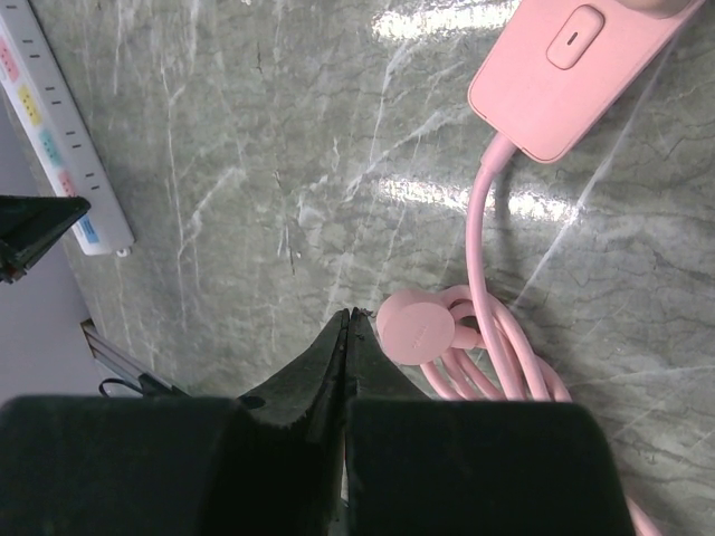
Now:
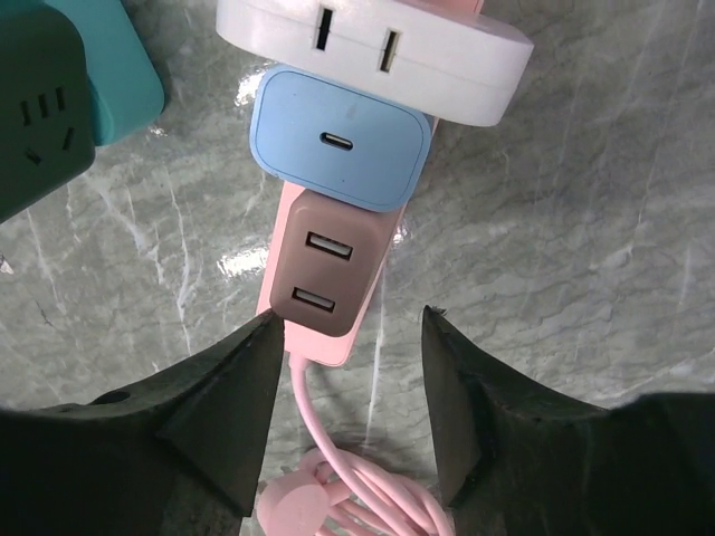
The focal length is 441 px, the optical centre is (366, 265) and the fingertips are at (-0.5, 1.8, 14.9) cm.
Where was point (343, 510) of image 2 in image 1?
[458, 362]
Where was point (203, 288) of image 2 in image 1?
[422, 53]
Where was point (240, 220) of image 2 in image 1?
out of view
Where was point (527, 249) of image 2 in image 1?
out of view
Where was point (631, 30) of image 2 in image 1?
out of view
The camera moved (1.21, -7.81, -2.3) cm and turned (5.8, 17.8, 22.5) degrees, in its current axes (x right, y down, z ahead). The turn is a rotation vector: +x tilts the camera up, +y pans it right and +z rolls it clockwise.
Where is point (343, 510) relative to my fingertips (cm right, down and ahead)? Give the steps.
Match in image 1: (458, 362)
Lens distortion: small
Without the rotation = (458, 362) rotated by (-5.8, -17.8, -22.5) degrees = (362, 389)
Shift in y = 389 - 510 = -121 px
Pixels from centre = 389 - 265 = 124 px
Depth = (focal length * move down - pixels from centre * move ahead) / shift = (441 * (-7.81) - 124 * (-2.3)) / (-121) = (-3444.21 - (-285.2)) / (-121) = -3159.01 / (-121) = 26.1 cm
Right of the camera ≈ -1.3 cm
Down from the camera ≈ 14.7 cm
Offset = (right, down, depth) - fingertips = (-1.3, 14.7, 26.1) - (-0.5, 1.8, 14.9) = (-0.8, 12.9, 11.2) cm
Is that point where the fingertips would close? no
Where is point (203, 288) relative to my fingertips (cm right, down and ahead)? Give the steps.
Match in image 1: (422, 53)
Lens distortion: small
Without the rotation = (422, 53) rotated by (-5.8, -17.8, -22.5) degrees = (211, 120)
Shift in y = 120 - 288 = -168 px
Pixels from centre = 120 - 265 = -145 px
Depth = (focal length * move down - pixels from centre * move ahead) / shift = (441 * (-7.81) - (-145) * (-2.3)) / (-168) = (-3444.21 - 333.5) / (-168) = -3777.71 / (-168) = 22.5 cm
Right of the camera = (x - centre x) * depth / focal length = (203 - 366) * 22.5 / 441 = -8.3 cm
Down from the camera = (y - centre y) * depth / focal length = (288 - 265) * 22.5 / 441 = 1.2 cm
Offset = (right, down, depth) - fingertips = (-8.3, 1.2, 22.5) - (-0.5, 1.8, 14.9) = (-7.8, -0.6, 7.6) cm
Is that point where the fingertips would close? no
